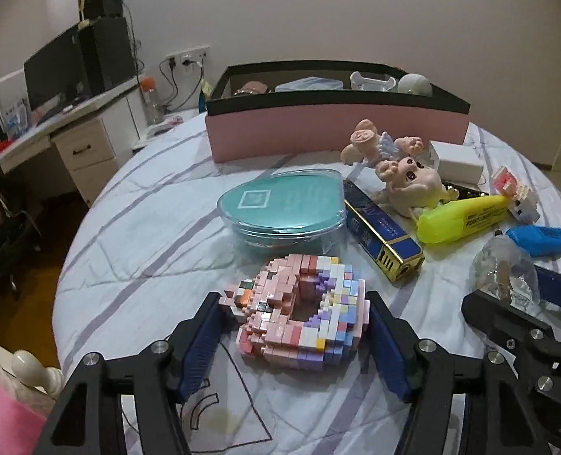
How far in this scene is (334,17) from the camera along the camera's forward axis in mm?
917

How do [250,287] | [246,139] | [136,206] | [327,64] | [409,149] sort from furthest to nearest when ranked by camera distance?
[327,64]
[246,139]
[136,206]
[409,149]
[250,287]

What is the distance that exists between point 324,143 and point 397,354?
191 mm

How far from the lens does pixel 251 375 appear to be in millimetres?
90

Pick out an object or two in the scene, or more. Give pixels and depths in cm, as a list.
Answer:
- pink box [334, 132]: 21.2 cm
- brick donut [301, 313]: 10.9 cm

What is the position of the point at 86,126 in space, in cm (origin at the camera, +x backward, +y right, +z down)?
(-69.4, -74.2, -38.4)

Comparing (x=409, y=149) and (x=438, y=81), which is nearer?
(x=409, y=149)

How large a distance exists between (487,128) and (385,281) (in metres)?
2.094

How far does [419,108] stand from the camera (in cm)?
19.8

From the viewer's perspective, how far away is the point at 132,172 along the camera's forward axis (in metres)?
0.220

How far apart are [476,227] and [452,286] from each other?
0.056 metres

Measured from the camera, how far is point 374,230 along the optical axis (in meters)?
0.129

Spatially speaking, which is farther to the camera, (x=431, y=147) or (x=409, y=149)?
(x=431, y=147)

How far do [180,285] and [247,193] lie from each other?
6.2cm

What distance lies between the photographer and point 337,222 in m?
0.115

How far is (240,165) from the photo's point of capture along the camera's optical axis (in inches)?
8.28

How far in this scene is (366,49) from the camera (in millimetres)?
1039

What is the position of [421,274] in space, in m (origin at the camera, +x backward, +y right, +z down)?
(-0.120, 0.075, 0.025)
